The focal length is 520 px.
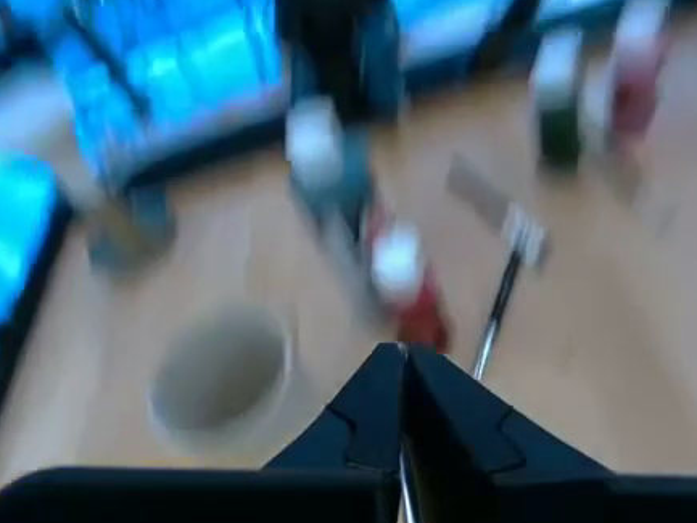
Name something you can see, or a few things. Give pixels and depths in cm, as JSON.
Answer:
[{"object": "thin brush", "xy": [494, 309], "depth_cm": 36.2}]

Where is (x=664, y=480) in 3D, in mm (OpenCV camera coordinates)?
(22, 15, 35)

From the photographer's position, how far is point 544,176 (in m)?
0.429

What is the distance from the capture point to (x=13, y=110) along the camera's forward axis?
43.6 centimetres

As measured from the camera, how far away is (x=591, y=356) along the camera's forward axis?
32.1 cm

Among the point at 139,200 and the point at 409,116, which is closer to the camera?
the point at 409,116

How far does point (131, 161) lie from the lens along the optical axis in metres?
0.631

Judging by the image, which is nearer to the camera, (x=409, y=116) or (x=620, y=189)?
(x=620, y=189)

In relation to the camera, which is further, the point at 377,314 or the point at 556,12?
the point at 556,12

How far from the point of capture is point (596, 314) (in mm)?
338

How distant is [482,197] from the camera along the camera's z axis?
43.5cm

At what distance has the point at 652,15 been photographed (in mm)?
356

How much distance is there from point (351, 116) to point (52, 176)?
286mm

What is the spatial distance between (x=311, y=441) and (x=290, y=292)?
1.250ft

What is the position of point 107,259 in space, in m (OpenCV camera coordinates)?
(-0.247, -0.001, 0.532)

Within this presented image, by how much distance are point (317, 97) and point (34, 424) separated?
0.394 m

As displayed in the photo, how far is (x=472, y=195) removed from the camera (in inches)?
17.38

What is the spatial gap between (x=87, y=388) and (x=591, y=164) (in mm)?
464
